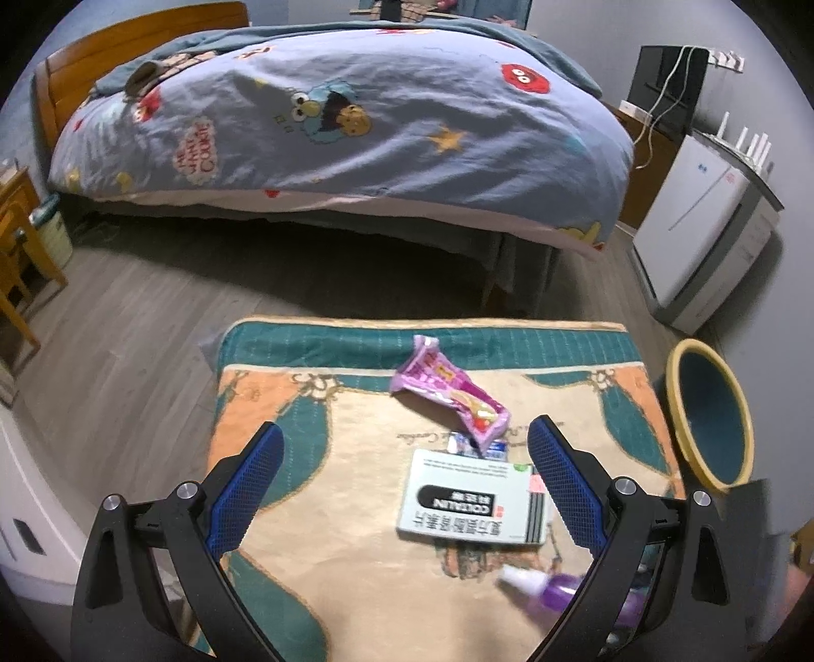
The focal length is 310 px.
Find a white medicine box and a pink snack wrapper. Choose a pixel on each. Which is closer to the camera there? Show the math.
White medicine box: pixel (473, 502), depth: about 22.5 cm
Pink snack wrapper: pixel (448, 395), depth: about 27.8 cm
Depths: 22.5 < 27.8
Answer: white medicine box
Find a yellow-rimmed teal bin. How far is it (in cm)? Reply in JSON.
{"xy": [674, 392], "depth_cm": 28.9}
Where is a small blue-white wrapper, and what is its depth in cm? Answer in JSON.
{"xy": [478, 448], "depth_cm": 26.1}
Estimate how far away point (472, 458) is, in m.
0.25
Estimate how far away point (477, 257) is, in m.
0.54
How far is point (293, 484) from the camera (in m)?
0.23
